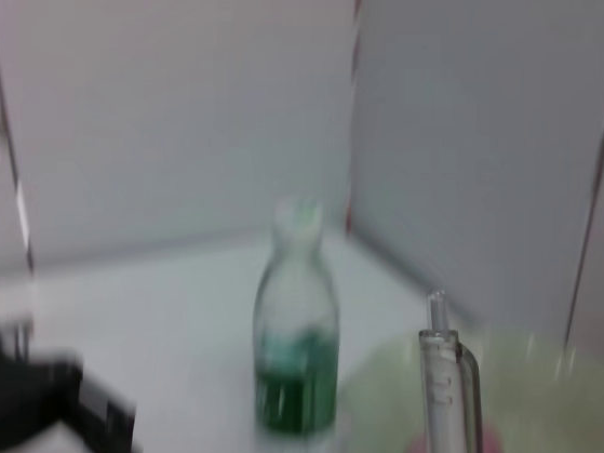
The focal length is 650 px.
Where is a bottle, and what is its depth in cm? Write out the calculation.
Position in the image: (297, 310)
Edge pixels: (296, 200), (296, 436)
Span in pixels = 436 − 200 = 236 px
Actual span ≈ 15.9 cm
Distance from the camera = focal length × actual span ÷ span in pixels = 650 × 15.9 ÷ 236 = 43.8 cm
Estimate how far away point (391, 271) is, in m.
0.76
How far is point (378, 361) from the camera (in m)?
0.49
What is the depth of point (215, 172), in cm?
80.0
